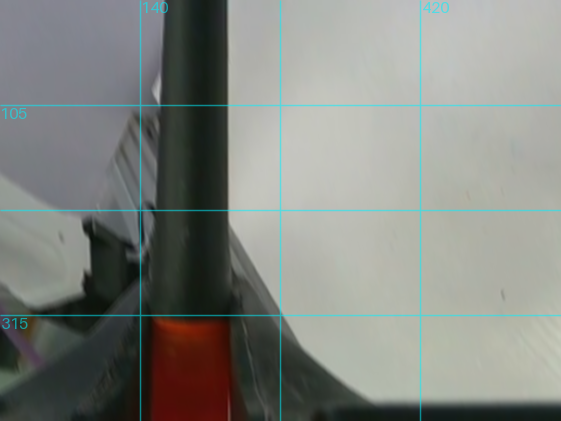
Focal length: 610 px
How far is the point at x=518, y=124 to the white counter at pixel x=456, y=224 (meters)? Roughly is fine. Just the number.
0.06
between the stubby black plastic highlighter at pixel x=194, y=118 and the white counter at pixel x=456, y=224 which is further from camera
white counter
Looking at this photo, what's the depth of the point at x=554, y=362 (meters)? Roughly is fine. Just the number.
0.30
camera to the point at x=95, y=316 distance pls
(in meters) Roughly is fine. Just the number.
0.47
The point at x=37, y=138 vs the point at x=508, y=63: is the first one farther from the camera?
yes
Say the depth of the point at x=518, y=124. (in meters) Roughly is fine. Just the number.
0.33
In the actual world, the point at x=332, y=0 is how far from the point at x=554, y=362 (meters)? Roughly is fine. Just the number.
0.31
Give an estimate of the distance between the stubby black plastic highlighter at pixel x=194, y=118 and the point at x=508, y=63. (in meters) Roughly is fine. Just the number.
0.27
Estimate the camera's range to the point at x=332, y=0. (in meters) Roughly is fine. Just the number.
0.48
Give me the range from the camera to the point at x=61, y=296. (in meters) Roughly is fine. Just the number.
0.44
